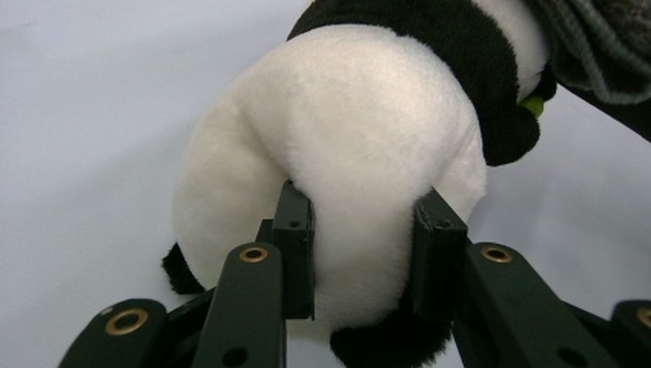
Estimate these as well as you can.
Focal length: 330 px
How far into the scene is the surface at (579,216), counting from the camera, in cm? 29.9 cm.
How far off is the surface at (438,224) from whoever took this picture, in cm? 7.7 cm.
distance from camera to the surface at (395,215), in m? 0.087 m.
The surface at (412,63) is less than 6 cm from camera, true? No.
